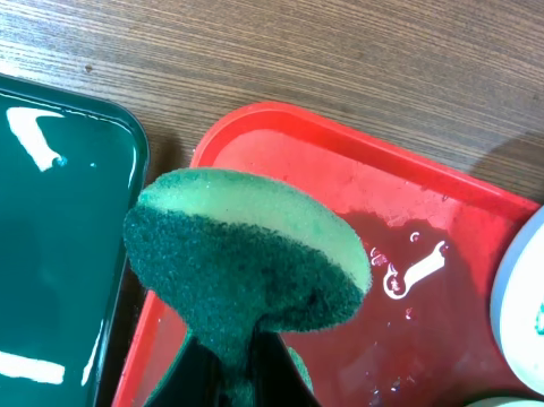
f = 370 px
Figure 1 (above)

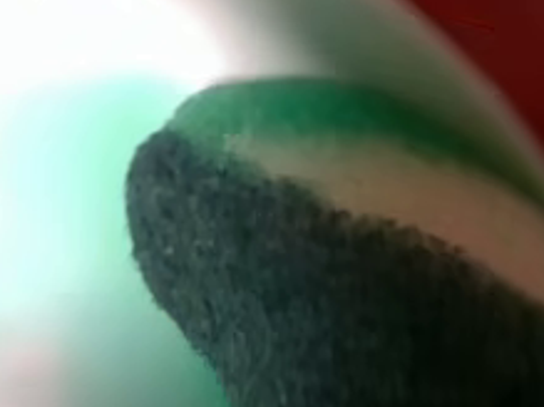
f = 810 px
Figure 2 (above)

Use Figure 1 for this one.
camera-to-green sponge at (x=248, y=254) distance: 0.073 m
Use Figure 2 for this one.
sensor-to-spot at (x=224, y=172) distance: 0.077 m
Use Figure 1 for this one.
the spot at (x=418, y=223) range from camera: 0.262 m
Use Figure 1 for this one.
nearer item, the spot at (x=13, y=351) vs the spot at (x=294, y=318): the spot at (x=294, y=318)
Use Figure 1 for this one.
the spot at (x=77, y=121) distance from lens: 0.198 m
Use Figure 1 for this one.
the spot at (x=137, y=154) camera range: 0.208 m
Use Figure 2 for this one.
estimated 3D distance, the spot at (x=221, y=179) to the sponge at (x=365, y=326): 0.019 m
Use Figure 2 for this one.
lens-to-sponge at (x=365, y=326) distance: 0.076 m
